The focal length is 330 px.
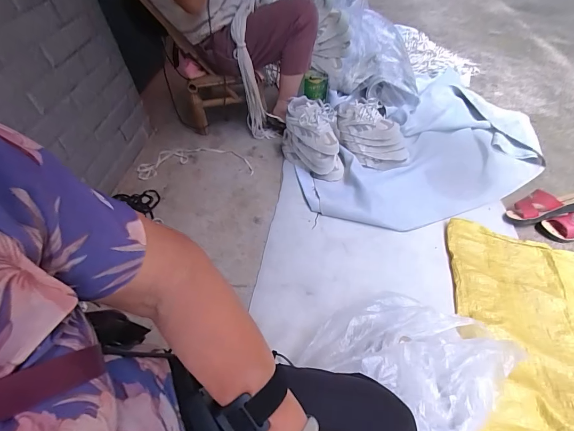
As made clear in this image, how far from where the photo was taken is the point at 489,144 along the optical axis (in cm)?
129.3

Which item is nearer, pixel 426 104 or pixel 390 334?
pixel 390 334

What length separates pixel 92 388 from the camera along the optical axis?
0.221 m

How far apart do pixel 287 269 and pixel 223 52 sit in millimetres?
784

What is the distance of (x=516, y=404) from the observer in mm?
677

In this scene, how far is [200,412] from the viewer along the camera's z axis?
0.313 metres

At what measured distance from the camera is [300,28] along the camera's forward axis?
1.043 metres

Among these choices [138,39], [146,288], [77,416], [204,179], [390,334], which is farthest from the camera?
[138,39]

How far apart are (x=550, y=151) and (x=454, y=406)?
1.242 meters

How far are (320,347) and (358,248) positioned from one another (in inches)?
14.02

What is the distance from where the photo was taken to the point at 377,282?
871mm

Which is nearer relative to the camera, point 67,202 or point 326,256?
point 67,202

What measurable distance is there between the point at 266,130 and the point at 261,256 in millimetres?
611

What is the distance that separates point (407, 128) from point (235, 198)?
30.06 inches

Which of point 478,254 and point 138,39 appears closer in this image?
point 478,254

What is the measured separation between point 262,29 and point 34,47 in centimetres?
63.8

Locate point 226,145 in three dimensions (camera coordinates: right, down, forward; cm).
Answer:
(-24.1, -28.1, 134.3)

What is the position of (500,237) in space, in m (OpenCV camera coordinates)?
(0.669, 0.067, 0.985)

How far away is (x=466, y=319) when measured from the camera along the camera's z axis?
27.29 inches

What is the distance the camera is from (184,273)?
281 millimetres

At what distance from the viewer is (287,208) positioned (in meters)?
1.096

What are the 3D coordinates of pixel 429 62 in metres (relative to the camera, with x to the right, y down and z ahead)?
(0.782, -0.835, 1.750)

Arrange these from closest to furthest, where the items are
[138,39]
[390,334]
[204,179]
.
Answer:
[390,334], [204,179], [138,39]
